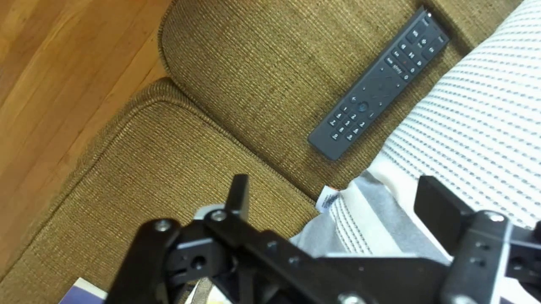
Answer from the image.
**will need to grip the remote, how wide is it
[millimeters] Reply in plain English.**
The remote is roughly 43 millimeters across.

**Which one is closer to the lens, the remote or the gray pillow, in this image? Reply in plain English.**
The nearer to the camera, of the remote and the gray pillow, is the gray pillow.

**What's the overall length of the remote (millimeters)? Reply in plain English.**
Based on the photo, the length of the remote is estimated at 176 millimeters.

